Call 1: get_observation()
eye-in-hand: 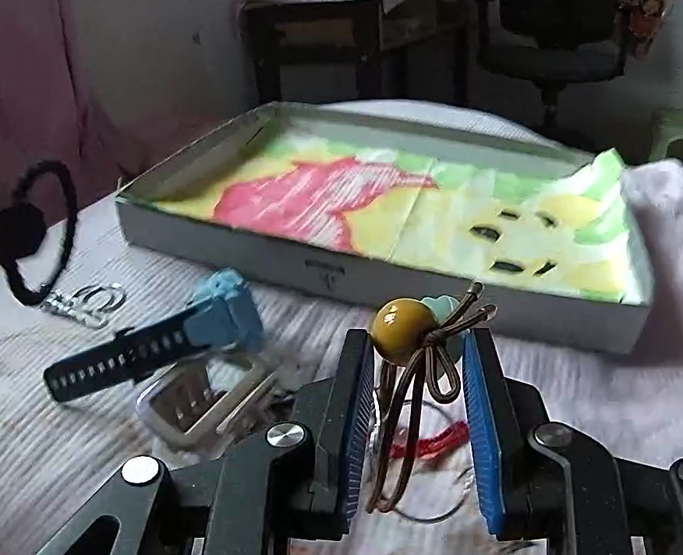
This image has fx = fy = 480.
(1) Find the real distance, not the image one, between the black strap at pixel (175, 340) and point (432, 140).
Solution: 34.5 cm
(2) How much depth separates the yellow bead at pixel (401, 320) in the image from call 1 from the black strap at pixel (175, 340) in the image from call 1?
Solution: 7.6 cm
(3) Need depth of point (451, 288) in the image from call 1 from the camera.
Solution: 24.5 cm
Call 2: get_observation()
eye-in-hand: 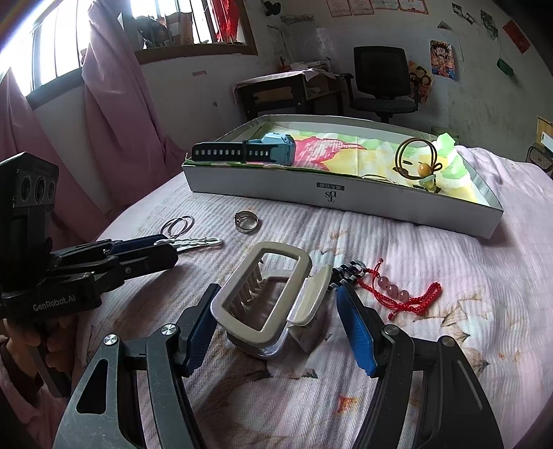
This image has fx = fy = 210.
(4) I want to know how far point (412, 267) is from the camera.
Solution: 12.7 cm
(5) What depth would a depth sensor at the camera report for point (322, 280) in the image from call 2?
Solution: 9.8 cm
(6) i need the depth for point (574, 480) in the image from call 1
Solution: 6.5 cm
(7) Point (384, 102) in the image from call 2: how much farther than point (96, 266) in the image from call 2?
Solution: 109.7 cm
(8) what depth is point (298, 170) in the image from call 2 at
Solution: 17.1 cm
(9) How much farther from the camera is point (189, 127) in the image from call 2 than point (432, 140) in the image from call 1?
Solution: 32.7 cm
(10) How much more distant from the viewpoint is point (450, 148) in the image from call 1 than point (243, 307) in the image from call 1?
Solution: 23.3 cm
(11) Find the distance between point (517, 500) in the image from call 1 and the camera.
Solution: 6.9 cm
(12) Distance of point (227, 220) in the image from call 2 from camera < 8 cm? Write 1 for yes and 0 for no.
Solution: 0
